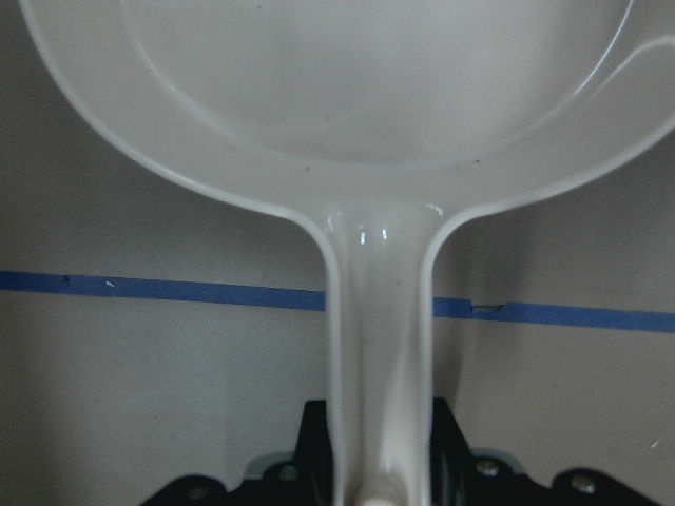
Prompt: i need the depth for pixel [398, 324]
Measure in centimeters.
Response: Roughly 15.0 centimeters.

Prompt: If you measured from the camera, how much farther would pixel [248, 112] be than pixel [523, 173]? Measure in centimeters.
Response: That's about 3.1 centimeters.

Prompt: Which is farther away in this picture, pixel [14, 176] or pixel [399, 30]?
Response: The farther one is pixel [14, 176].

